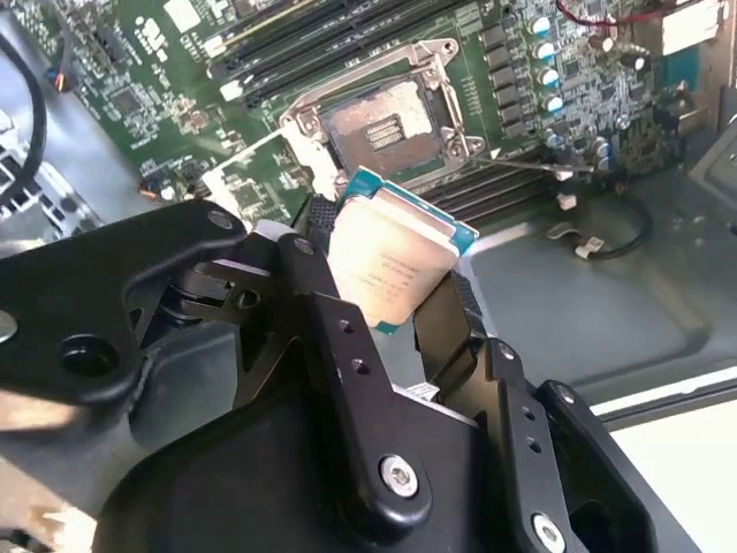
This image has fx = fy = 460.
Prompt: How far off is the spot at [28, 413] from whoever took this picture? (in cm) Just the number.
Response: 5.3

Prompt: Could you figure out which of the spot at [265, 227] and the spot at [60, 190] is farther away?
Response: spot at [60, 190]

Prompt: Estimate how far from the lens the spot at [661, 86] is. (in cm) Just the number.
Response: 24.8

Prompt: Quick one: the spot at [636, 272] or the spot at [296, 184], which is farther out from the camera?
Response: spot at [296, 184]

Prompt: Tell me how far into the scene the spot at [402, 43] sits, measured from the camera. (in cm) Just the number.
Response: 23.1

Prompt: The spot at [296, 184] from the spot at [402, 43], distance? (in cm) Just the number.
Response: 9.9

